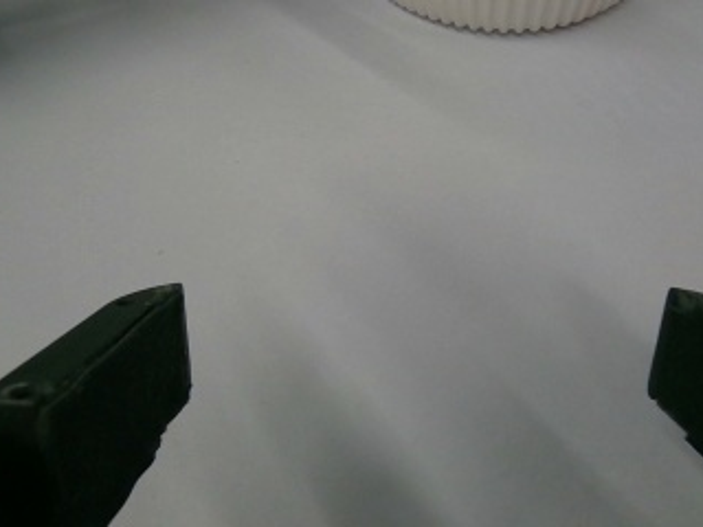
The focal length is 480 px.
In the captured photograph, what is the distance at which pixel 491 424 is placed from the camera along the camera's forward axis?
0.396 ft

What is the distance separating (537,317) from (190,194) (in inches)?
5.30

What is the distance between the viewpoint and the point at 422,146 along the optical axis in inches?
7.29

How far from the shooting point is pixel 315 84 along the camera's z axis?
22.0 centimetres

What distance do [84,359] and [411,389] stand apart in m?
0.086

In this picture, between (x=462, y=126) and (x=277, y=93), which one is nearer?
(x=462, y=126)

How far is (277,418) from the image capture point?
131mm

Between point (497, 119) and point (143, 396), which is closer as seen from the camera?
point (143, 396)

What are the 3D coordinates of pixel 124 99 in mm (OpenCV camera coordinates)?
(-110, -80, 235)

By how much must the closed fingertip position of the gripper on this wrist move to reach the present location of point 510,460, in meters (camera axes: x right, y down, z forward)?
(0.026, 0.042, 0.003)

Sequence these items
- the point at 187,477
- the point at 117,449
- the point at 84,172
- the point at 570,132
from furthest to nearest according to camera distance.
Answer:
the point at 84,172
the point at 570,132
the point at 187,477
the point at 117,449

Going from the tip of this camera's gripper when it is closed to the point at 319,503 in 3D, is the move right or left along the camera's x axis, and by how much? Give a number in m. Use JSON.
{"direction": "left", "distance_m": 0.021}

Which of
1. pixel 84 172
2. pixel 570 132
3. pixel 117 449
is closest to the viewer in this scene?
pixel 117 449

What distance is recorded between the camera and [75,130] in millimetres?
225

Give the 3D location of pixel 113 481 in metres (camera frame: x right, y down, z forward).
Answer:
(-0.033, 0.030, 0.067)

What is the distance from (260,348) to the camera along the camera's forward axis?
14.4cm

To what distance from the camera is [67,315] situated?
0.533 feet

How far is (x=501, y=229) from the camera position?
0.513 ft

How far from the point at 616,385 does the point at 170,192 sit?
16.8cm

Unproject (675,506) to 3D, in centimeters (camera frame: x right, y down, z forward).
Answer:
(7.3, 5.5, 10.4)

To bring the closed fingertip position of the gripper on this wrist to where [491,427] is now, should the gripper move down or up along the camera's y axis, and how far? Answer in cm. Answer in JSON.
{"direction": "down", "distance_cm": 3.5}

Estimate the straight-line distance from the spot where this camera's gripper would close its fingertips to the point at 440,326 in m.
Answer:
0.033

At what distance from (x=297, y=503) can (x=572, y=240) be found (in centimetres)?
11.2

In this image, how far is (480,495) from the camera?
11.2cm

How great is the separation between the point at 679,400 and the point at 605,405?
0.040 metres

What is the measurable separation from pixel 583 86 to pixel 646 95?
0.024 m
